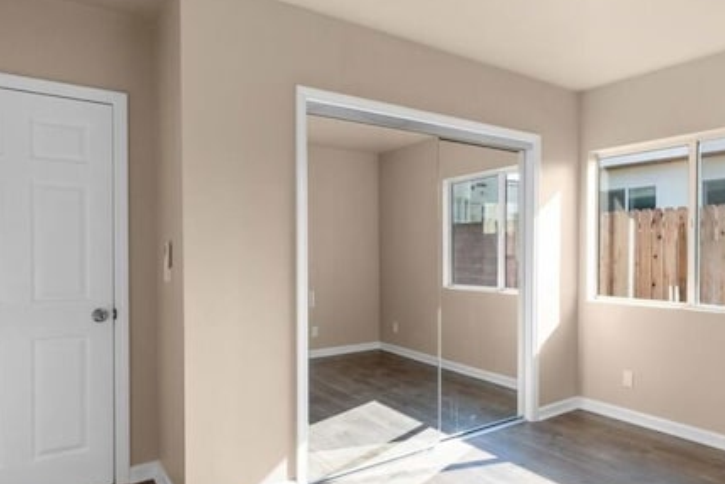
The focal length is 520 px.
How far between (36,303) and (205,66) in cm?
153

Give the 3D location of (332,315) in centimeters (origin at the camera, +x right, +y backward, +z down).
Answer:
(-19, -343, 49)

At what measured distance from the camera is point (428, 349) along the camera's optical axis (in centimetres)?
392

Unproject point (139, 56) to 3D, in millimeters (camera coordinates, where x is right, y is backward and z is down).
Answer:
(-1279, -3178, -1063)

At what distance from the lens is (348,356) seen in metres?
3.58

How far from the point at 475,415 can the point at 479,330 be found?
668 mm

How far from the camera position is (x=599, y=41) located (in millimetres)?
3295

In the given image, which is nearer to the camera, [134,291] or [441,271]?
[134,291]

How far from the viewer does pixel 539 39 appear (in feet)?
10.8

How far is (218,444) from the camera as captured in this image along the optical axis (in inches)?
104

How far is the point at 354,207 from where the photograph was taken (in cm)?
366

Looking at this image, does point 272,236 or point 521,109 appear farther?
point 521,109

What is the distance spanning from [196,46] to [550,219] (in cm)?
285

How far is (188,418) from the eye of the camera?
2567 mm

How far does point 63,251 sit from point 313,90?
5.28 feet

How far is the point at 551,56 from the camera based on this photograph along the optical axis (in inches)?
141

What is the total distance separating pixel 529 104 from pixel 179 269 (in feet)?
9.34

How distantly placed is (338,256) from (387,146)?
868 millimetres

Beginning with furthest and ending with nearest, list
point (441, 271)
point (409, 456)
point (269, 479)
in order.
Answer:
point (441, 271) → point (409, 456) → point (269, 479)

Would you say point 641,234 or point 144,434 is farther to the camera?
point 641,234

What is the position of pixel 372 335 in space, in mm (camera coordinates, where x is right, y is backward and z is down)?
(82, -3779, 690)

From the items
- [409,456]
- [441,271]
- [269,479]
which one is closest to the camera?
[269,479]

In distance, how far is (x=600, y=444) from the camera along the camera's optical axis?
3.46 m
